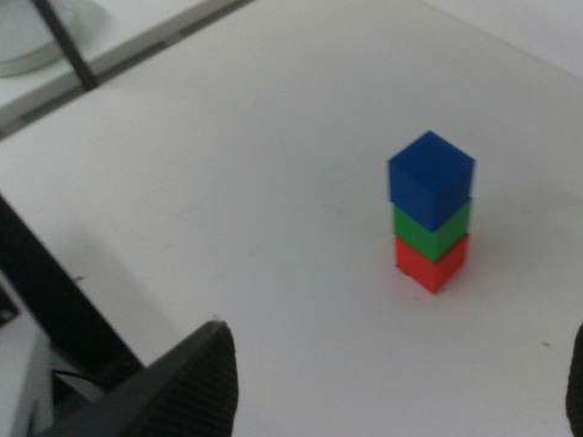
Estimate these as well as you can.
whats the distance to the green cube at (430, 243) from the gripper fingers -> Roughly 34.5 centimeters.
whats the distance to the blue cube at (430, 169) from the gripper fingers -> Roughly 30.8 centimeters.
